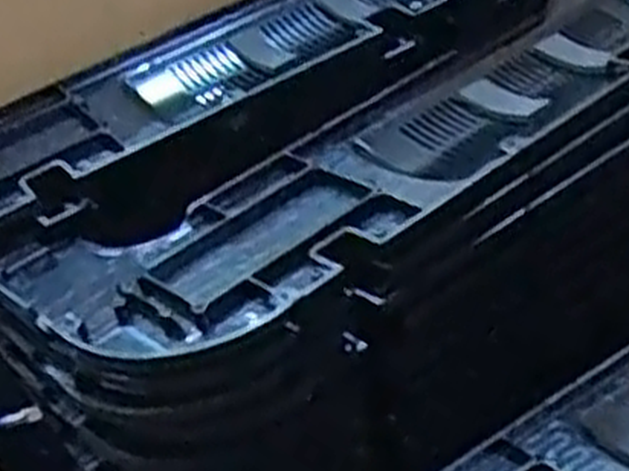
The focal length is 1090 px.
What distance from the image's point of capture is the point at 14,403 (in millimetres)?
634

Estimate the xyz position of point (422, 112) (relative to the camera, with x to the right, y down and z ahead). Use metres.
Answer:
(0.063, -0.073, 0.649)

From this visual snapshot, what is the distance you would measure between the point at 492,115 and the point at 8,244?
0.940 feet

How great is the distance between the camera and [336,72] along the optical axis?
26.13 inches

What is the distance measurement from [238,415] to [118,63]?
29.3 centimetres

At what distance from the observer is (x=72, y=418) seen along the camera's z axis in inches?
21.20

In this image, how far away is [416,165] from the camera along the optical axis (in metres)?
0.61

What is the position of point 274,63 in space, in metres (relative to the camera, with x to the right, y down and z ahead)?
(-0.026, -0.108, 0.687)

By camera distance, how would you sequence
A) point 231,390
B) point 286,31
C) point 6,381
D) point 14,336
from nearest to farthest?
point 231,390
point 14,336
point 6,381
point 286,31

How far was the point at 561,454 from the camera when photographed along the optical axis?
51.7cm

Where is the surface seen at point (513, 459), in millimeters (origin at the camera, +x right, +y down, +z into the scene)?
(95, 108, 525)

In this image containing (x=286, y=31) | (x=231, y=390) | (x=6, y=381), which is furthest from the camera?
(x=286, y=31)

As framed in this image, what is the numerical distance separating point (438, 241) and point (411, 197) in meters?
0.03

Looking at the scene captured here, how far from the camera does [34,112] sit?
659mm

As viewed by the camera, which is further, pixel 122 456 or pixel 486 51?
pixel 486 51

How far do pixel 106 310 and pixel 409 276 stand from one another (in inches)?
5.87

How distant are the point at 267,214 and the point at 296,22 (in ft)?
0.64

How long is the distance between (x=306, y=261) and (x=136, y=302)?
8.4 cm

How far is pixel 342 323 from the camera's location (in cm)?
52.0

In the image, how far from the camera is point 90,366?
50.6cm

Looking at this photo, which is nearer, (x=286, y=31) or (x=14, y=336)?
(x=14, y=336)

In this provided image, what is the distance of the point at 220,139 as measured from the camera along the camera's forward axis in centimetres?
64.1

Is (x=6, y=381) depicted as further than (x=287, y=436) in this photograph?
Yes
